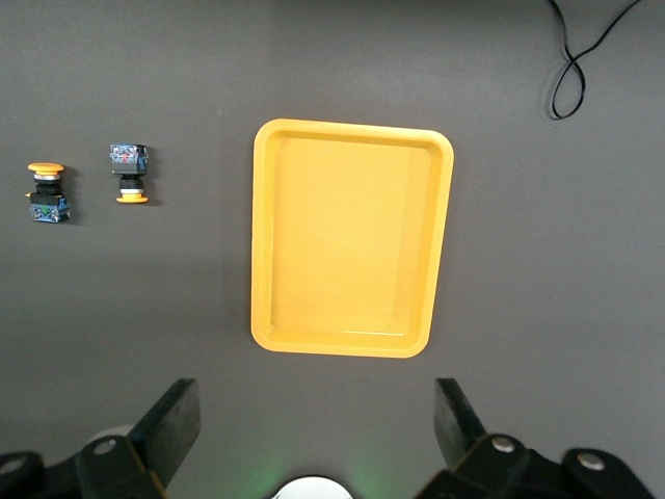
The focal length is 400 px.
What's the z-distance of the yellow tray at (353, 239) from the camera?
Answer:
23.1in
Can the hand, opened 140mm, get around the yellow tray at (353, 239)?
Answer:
No
